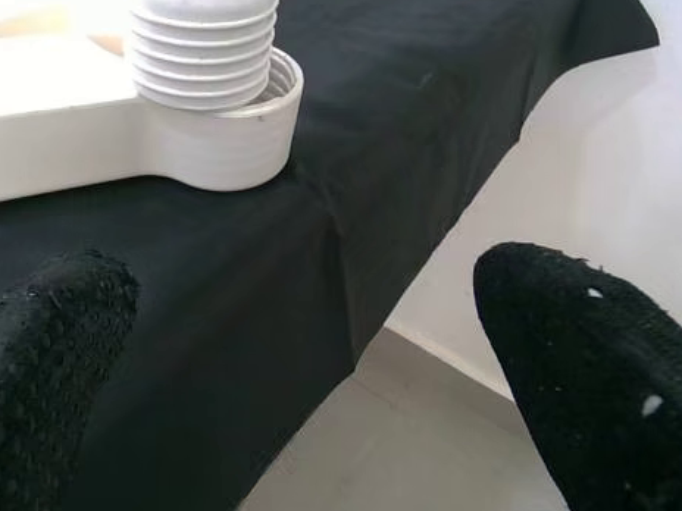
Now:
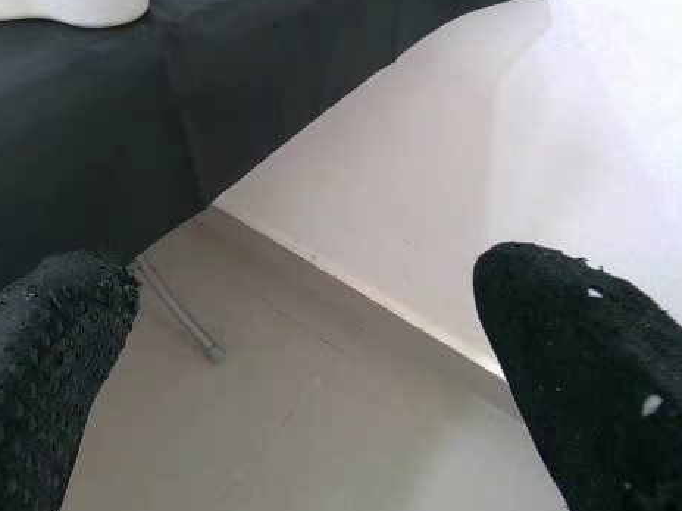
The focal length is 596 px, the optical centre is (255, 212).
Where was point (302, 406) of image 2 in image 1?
[363, 475]
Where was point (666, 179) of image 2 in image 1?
out of view
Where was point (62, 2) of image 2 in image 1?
[185, 159]
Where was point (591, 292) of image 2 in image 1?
on the gripper
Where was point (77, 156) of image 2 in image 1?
[221, 373]
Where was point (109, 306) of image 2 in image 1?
on the gripper
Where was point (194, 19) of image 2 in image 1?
[342, 160]
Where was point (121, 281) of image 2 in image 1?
on the gripper
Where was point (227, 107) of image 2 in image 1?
[373, 257]
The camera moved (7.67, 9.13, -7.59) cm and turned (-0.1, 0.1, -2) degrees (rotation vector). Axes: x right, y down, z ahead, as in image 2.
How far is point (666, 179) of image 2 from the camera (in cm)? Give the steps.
Same point in image 1: out of view, so can't triangulate
Depth ≈ 68.3 cm
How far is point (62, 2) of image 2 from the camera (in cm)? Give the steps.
Same point in image 1: (185, 159)
Lens distortion: small
Without the rotation = (185, 159) rotated by (0.1, -0.1, 2) degrees = (186, 156)
Parallax in y = 156 - 2 = 154 px
Pixels from centre = 156 - 212 = -56 px
Depth = (focal length · move down - pixels from centre · move ahead) / parallax = (596 · 9.13 - (-56) · (-7.59)) / 154 = (5441.48 - 425.04) / 154 = 5016.44 / 154 = 32.6 cm
